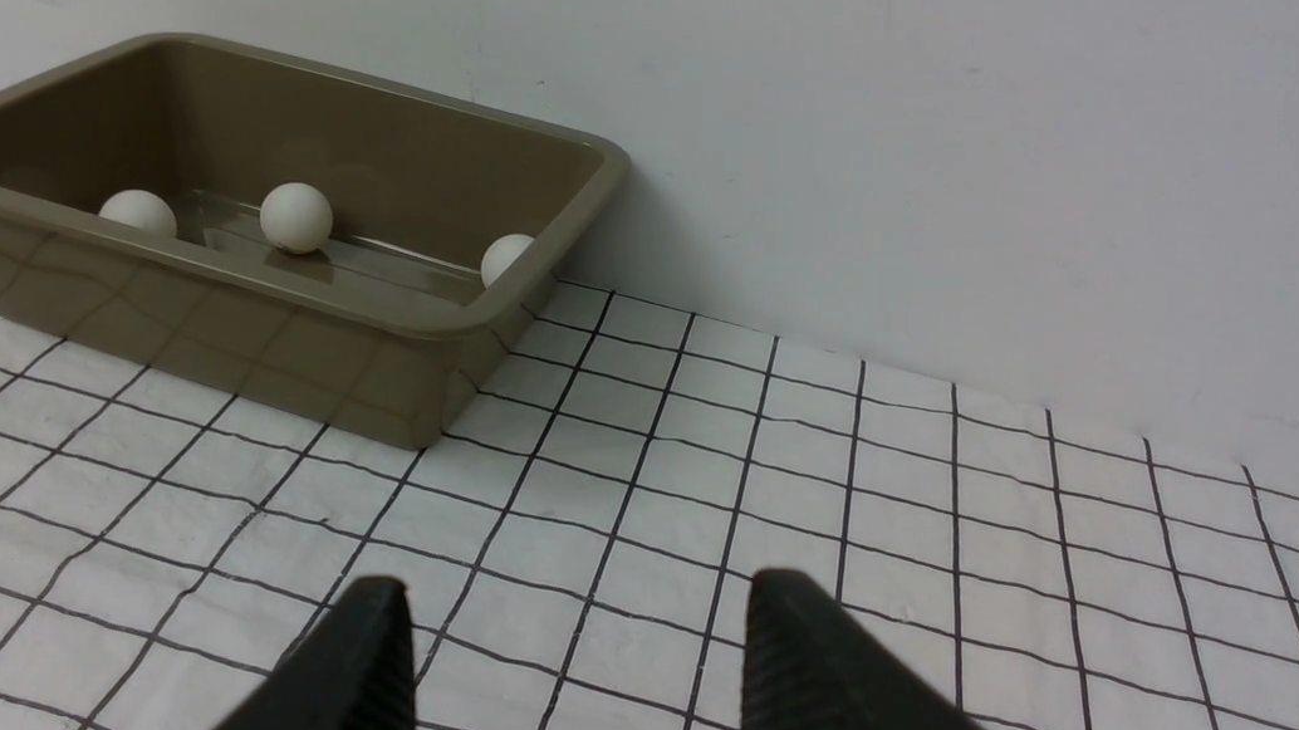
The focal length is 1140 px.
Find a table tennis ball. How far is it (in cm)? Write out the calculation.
Location: (295, 211)
Edge pixels: (259, 217), (332, 217)
Size in pixels = 332 − 259 = 73 px
Actual size ≈ 4.0 cm
Depth = focal length × actual size / size in pixels = 1140 × 4.0 / 73 = 62.5 cm
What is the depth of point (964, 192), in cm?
57.2
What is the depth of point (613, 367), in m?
0.601
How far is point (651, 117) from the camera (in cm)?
61.1
